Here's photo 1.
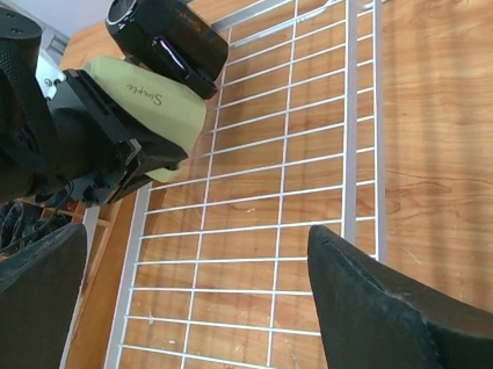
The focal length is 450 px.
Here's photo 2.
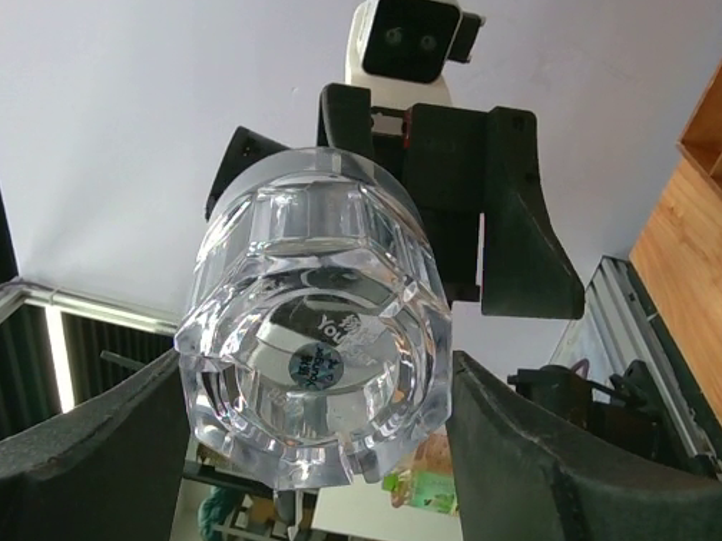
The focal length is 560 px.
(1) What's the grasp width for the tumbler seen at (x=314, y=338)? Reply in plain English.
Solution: I'd put it at 0.060 m.
